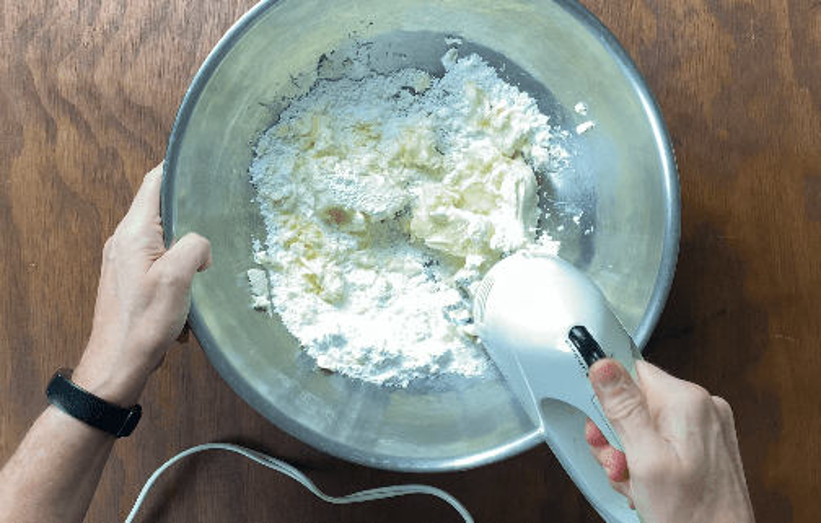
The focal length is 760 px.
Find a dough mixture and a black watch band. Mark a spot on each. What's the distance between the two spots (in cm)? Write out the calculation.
Dough mixture: at (398, 215), depth ≈ 58.4 cm
Black watch band: at (90, 406), depth ≈ 52.1 cm
Difference in the image plane ≈ 24.8 cm
Depth difference = 58.4 − 52.1 = 6.3 cm
Straight-line distance = √(difference in the image plane² + depth difference²) = √(24.8² + 6.3²) = 25.6 cm
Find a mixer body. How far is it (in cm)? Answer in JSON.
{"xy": [556, 359], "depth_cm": 45.7}
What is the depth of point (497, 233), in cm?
56.2
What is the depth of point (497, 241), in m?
0.562
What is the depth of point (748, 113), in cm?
57.7
